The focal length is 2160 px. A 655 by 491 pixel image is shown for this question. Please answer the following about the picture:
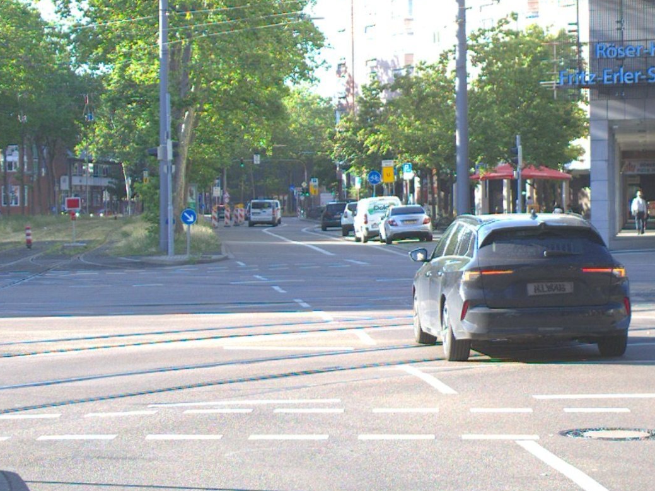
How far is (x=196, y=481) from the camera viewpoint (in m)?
12.0

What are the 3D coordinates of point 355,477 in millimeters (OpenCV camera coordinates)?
(162, 1313, 12312)

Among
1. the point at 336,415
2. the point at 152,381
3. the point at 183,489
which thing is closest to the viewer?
the point at 183,489

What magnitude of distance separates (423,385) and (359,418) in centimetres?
276

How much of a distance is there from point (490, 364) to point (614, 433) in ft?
18.9

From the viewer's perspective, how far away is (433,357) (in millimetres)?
21653

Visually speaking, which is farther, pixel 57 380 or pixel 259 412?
pixel 57 380

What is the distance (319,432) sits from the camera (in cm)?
1467

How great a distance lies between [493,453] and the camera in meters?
13.5

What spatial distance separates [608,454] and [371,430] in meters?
2.13

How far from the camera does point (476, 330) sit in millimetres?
20498

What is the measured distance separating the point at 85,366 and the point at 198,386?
2283 millimetres

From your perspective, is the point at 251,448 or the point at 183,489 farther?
the point at 251,448

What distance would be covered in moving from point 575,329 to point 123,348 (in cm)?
603

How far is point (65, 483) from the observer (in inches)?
475

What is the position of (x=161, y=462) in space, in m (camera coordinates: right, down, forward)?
(-1.00, 1.29, 13.01)

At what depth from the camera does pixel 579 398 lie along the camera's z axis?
55.7 feet

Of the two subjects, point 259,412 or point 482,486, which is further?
point 259,412

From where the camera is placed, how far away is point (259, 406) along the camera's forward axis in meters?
16.7

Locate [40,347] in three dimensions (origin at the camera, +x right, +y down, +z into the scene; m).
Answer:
(-3.19, 1.13, 24.05)

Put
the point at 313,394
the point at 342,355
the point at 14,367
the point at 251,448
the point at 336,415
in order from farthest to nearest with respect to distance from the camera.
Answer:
1. the point at 342,355
2. the point at 14,367
3. the point at 313,394
4. the point at 336,415
5. the point at 251,448

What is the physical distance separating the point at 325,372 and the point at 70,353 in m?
3.76

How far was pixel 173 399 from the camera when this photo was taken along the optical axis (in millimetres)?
17513
